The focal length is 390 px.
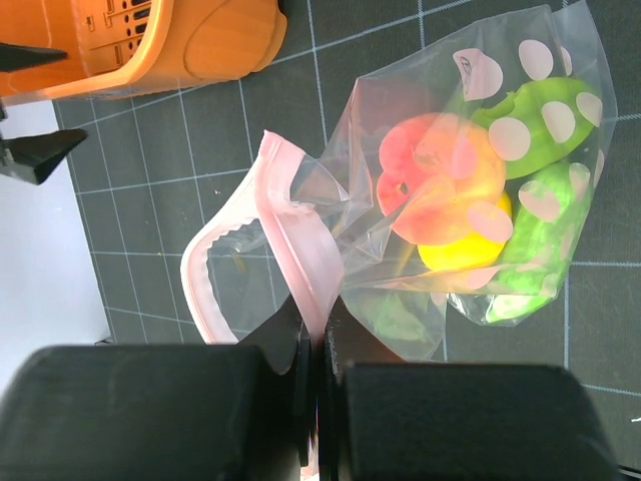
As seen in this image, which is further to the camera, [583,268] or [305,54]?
[305,54]

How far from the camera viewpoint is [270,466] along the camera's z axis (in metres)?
0.054

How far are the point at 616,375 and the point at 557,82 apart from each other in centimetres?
23.7

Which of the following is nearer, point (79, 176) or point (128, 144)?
point (128, 144)

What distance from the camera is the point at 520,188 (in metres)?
0.280

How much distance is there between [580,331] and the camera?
0.323 metres

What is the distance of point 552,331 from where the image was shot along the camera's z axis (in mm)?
334

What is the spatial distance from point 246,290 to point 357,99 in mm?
280

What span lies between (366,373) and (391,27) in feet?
1.230

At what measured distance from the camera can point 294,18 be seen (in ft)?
1.284

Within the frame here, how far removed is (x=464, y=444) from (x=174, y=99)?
21.94 inches

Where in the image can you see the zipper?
[290, 229]

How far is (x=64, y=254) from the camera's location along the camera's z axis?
2.389 ft

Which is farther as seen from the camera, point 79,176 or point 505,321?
point 79,176

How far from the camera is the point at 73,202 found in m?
0.708

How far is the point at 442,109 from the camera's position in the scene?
33.1 cm

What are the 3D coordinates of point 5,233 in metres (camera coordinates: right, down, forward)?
(-0.533, -0.010, 0.653)

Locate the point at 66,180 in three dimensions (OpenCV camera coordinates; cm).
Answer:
(-46.2, -10.7, 70.3)
